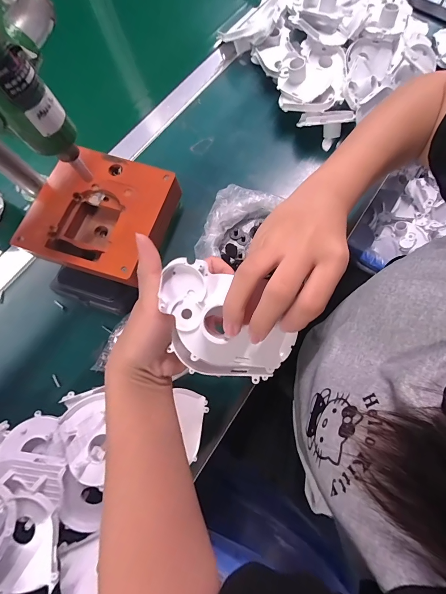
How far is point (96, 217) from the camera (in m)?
0.347
